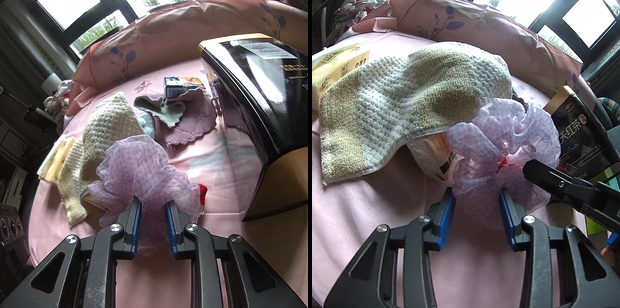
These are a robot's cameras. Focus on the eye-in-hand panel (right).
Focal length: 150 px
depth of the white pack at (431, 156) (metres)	0.109
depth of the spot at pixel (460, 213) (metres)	0.128
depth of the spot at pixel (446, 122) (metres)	0.109
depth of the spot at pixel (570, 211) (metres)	0.188
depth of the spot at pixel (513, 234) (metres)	0.065
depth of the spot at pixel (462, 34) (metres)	0.376
